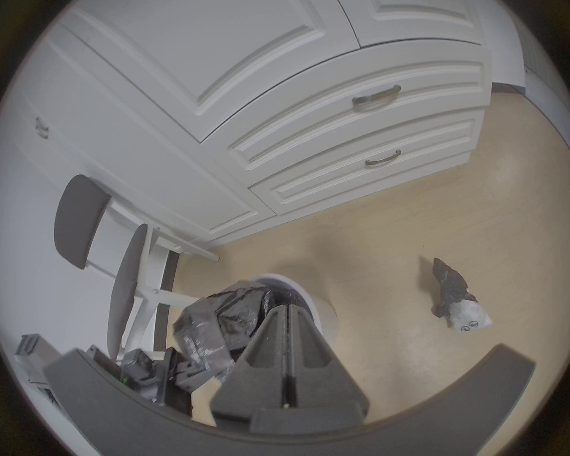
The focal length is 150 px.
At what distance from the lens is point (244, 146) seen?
13.21 inches

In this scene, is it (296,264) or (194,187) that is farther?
(296,264)

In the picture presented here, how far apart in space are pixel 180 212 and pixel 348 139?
0.637 meters

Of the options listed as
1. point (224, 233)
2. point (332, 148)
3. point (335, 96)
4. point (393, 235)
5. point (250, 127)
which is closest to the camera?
point (335, 96)

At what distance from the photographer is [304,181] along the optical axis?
451mm

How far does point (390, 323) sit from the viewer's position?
0.324 metres

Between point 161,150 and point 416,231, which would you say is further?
point 416,231

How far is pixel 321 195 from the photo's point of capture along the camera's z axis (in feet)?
1.661

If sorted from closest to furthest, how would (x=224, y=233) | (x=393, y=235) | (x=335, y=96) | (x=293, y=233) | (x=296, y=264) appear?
(x=335, y=96) < (x=393, y=235) < (x=296, y=264) < (x=293, y=233) < (x=224, y=233)

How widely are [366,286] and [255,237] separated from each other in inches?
20.32

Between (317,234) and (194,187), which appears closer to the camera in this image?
(194,187)

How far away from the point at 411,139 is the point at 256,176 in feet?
1.460

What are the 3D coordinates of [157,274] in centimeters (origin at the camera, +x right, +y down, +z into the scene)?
(-93.0, 33.5, 89.4)

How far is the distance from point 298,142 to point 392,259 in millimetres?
416

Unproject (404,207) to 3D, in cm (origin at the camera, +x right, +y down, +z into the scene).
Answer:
(40.3, -7.1, 43.4)

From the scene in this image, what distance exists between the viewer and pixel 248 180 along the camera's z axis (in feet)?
1.407

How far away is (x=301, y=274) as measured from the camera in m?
0.529

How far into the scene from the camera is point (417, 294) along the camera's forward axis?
0.317 metres

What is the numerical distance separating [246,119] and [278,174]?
0.572ft

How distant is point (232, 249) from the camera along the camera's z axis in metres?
0.782

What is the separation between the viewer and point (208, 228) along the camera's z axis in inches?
26.17

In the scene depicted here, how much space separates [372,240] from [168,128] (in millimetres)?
647

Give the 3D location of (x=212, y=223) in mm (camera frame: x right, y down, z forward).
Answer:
(-315, -21, 634)
